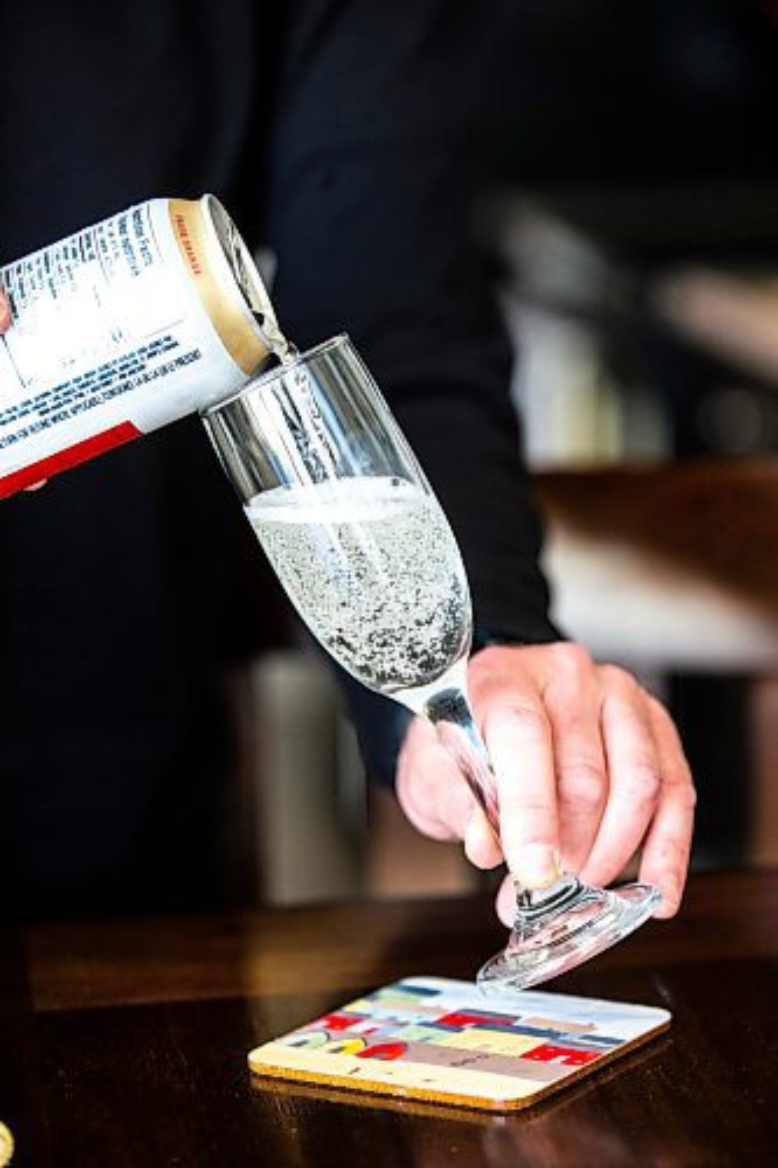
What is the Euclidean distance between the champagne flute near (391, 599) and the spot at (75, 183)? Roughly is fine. approx. 0.38 m
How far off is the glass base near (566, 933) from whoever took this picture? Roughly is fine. approx. 0.95 m
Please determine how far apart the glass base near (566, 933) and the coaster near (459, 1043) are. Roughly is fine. approx. 0.05 m
